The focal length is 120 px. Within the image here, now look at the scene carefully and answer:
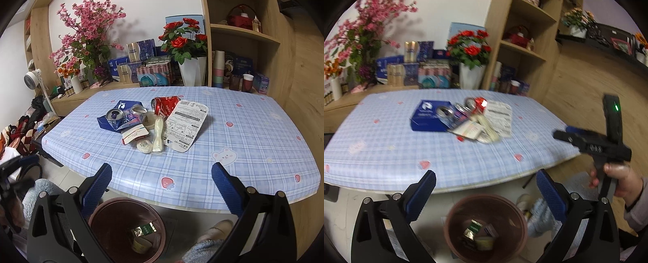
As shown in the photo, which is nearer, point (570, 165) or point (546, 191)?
point (546, 191)

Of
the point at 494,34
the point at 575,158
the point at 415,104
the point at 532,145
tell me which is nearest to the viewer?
the point at 532,145

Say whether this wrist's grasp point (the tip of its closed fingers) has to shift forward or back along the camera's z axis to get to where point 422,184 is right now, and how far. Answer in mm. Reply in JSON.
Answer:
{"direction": "back", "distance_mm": 50}

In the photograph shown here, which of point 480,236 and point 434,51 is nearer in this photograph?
point 480,236

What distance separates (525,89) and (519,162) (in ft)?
2.691

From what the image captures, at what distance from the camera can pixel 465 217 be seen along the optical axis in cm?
48.0

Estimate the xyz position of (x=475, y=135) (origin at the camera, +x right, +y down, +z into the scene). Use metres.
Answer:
(-0.026, 0.002, 0.345)

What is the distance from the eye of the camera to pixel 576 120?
0.689m

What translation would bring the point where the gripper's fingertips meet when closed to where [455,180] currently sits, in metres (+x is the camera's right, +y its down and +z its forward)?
(-0.067, 0.067, 0.129)

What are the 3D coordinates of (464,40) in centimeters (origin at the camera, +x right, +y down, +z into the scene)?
(-11.4, -51.1, 53.4)

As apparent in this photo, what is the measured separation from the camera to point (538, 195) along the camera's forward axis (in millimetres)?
773

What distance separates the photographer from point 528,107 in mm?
723

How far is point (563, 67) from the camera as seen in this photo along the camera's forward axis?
28.55 inches

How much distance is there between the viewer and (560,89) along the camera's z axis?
2.616 feet

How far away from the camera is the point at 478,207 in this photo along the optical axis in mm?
443

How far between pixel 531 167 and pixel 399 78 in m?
0.941

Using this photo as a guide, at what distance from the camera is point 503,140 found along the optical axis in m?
0.399

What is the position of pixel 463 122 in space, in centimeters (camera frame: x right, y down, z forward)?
(-6.5, -3.6, 37.7)

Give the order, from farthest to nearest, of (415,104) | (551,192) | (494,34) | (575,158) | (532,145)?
(575,158), (494,34), (415,104), (532,145), (551,192)

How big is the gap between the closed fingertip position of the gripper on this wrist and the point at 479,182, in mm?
166

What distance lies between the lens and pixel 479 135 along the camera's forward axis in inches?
14.43

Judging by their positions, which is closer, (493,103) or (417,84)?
(493,103)

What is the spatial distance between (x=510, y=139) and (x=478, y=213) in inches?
14.94

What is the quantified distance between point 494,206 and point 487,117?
0.342 metres

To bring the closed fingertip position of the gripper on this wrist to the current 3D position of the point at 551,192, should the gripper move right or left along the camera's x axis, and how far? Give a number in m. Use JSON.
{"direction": "right", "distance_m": 0.051}

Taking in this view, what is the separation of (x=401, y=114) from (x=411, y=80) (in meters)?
0.484

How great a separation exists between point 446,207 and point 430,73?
2.544 feet
